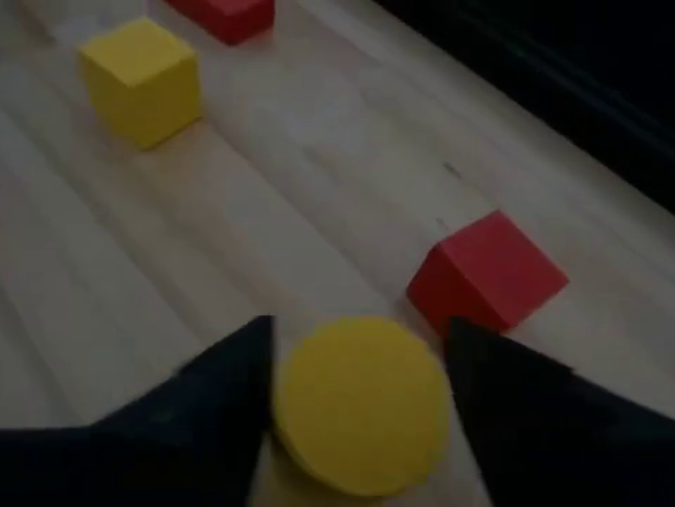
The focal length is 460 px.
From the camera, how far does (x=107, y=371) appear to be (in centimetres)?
12.5

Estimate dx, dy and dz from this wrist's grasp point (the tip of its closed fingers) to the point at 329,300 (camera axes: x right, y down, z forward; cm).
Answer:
(-0.9, -0.4, 4.0)

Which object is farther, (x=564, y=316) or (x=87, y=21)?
(x=87, y=21)

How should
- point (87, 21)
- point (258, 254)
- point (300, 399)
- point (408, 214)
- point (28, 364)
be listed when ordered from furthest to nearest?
point (87, 21) → point (408, 214) → point (258, 254) → point (28, 364) → point (300, 399)

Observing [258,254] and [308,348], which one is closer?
[308,348]

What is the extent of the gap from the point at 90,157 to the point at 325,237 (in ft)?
0.300

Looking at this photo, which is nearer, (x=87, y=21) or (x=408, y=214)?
(x=408, y=214)

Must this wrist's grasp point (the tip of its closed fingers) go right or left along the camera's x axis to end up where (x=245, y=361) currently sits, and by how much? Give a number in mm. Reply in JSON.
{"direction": "left", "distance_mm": 22}

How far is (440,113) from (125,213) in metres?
0.142

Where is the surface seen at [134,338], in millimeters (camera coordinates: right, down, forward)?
(-60, 25, 131)

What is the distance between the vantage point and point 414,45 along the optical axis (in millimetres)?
238

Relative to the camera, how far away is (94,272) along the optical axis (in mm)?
140

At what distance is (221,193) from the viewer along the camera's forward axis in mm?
165

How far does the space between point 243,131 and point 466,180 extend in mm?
93

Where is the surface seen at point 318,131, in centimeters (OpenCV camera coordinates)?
(-0.8, -5.1, 19.1)

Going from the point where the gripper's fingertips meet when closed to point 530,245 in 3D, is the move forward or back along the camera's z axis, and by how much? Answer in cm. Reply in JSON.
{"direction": "forward", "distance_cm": 2.6}

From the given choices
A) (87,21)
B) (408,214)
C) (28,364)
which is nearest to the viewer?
(28,364)

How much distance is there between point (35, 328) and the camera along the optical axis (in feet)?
0.418

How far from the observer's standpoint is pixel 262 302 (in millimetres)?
145

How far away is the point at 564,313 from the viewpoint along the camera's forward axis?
0.163m

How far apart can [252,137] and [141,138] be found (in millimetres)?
42

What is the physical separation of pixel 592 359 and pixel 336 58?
169mm

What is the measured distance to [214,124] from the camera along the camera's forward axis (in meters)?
0.183

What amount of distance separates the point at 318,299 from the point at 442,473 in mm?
62

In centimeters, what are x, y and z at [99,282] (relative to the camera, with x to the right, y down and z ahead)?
(-7.4, 0.9, 13.9)

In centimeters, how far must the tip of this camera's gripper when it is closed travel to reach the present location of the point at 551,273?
6.1

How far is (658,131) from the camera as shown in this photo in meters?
0.200
